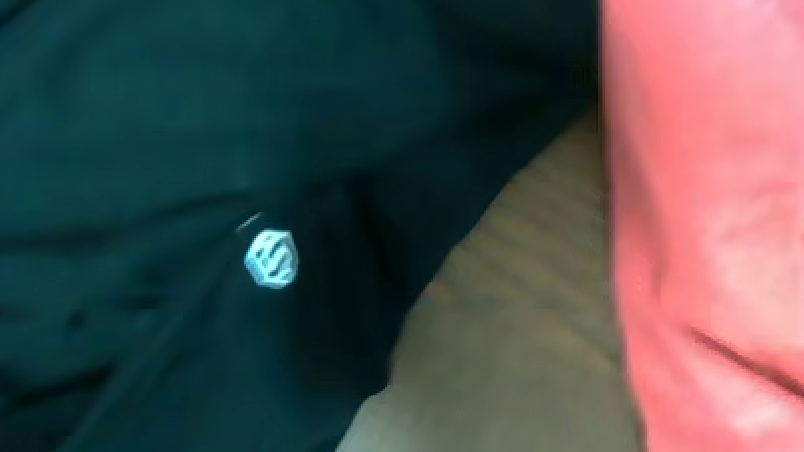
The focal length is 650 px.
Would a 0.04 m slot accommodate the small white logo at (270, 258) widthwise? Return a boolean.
true
